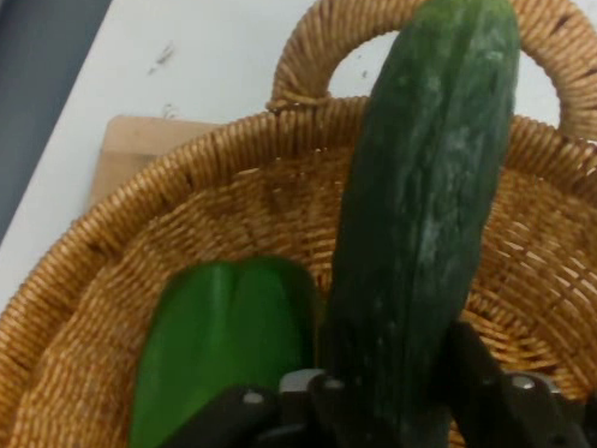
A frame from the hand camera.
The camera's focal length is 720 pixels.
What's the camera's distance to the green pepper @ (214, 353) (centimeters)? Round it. 23 cm
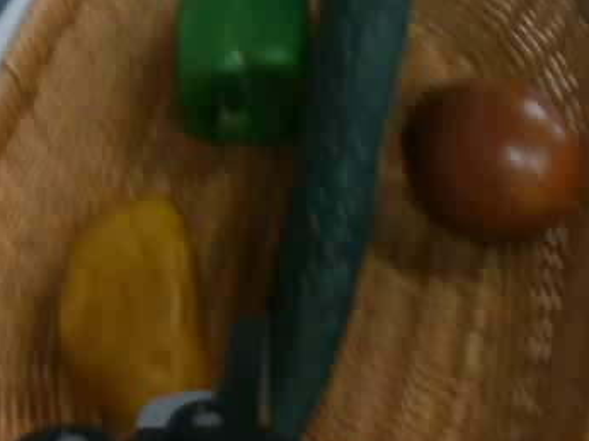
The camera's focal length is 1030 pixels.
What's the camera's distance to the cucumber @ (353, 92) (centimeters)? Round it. 41 cm
